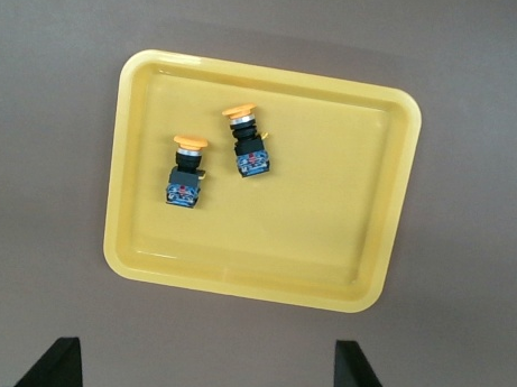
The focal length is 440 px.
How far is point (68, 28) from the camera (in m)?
0.488
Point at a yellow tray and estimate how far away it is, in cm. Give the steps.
Pixel: (329, 219)
Edge pixels: (111, 159), (401, 206)
Apparent size = √((401 − 111)² + (206 − 159)²) = 294 px
Actual size ≈ 33.5 cm
Distance = focal length × actual size / apparent size = 440 × 33.5 / 294 = 50.1 cm
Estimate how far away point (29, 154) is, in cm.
51.7
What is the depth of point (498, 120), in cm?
49.7
